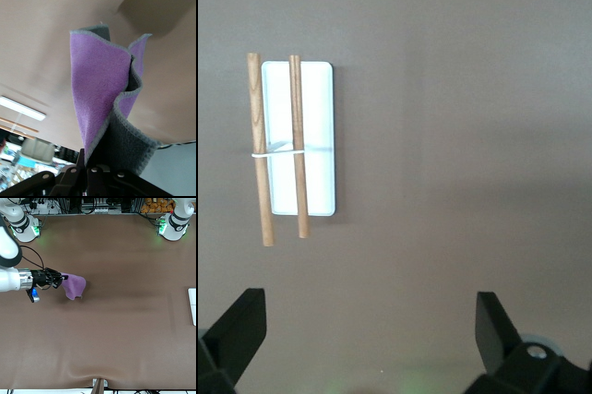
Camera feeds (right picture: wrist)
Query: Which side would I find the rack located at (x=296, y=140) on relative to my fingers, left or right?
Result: Left
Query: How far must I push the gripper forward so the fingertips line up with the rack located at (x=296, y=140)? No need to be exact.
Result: About 30 centimeters
